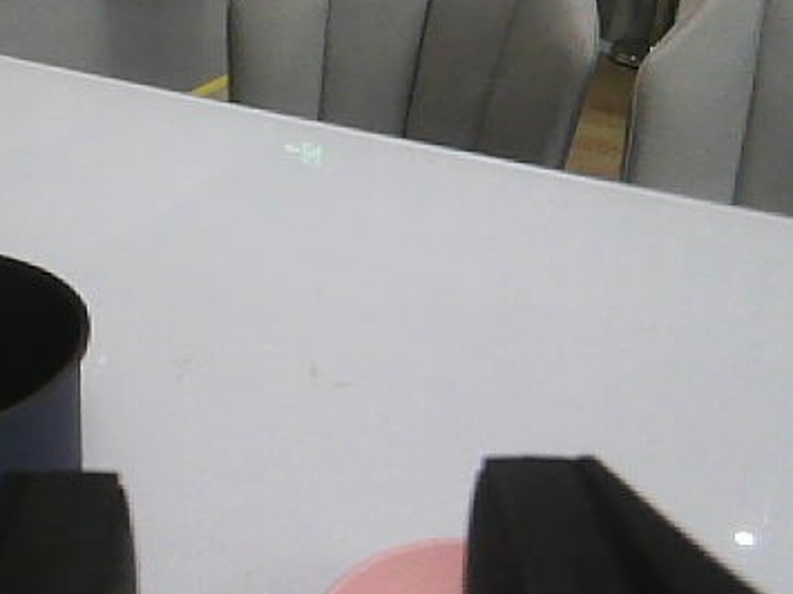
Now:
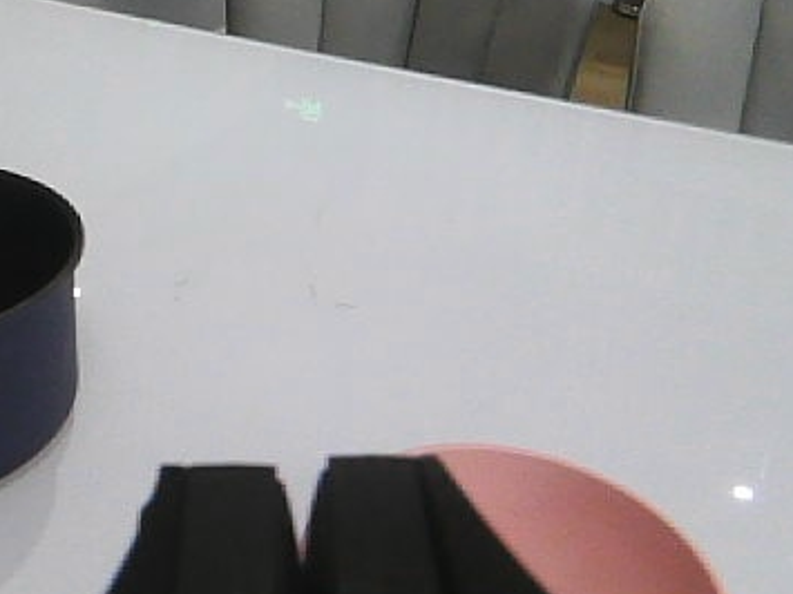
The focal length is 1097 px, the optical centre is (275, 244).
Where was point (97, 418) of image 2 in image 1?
hidden
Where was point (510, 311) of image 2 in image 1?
[507, 390]
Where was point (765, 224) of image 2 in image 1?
[757, 300]
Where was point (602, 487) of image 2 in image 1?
hidden
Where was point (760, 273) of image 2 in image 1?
[753, 351]
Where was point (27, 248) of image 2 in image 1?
[33, 331]
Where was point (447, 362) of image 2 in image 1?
[445, 444]
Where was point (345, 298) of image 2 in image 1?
[344, 376]
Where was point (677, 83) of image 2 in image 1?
[674, 148]
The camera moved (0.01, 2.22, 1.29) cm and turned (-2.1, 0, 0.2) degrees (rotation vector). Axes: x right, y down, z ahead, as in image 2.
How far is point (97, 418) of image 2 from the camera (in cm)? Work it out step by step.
Same point in image 1: hidden, so can't triangulate
Estimated depth ~ 50.1 cm
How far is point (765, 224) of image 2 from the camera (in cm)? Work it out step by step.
Same point in image 1: (757, 300)
Lens distortion: small
Without the rotation = (757, 300) rotated by (2.1, 0, -0.2) degrees = (757, 258)
Shift in y = 258 - 224 = 34 px
Pixels from centre = 258 - 244 = 14 px
Depth = (focal length * move down - pixels from centre * move ahead) / shift = (1097 * 2.22 - 14 * 1.29) / 34 = (2435.34 - 18.06) / 34 = 2417.28 / 34 = 71.1 cm
